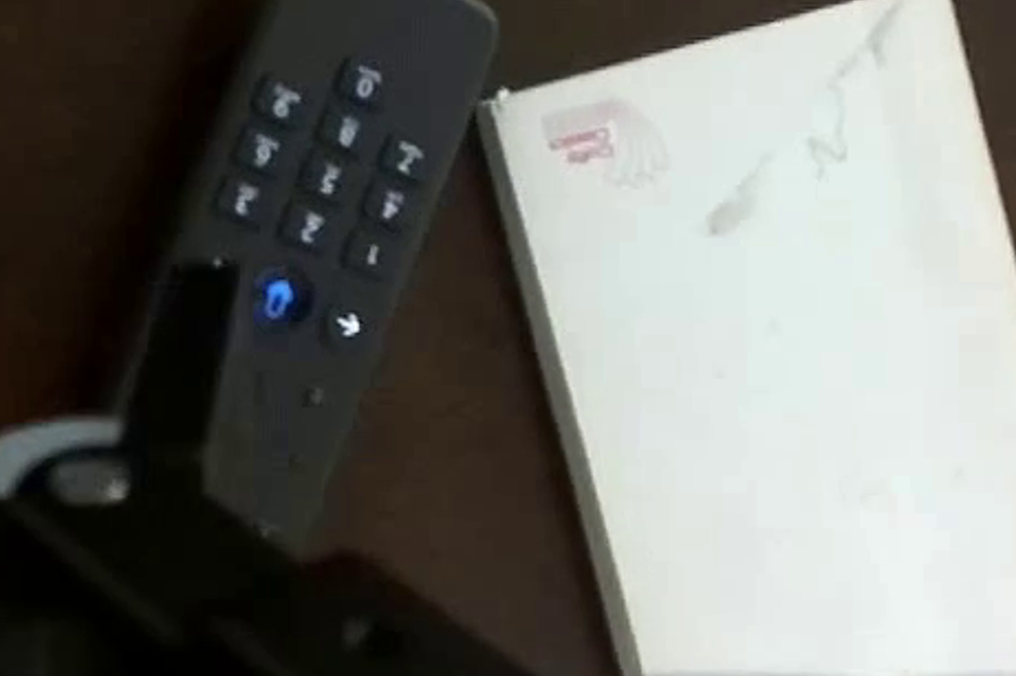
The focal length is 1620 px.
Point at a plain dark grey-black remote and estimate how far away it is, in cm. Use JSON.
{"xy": [344, 108], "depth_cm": 28.8}
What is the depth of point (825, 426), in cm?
36.1
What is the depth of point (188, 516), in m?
0.111
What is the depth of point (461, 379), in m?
0.331
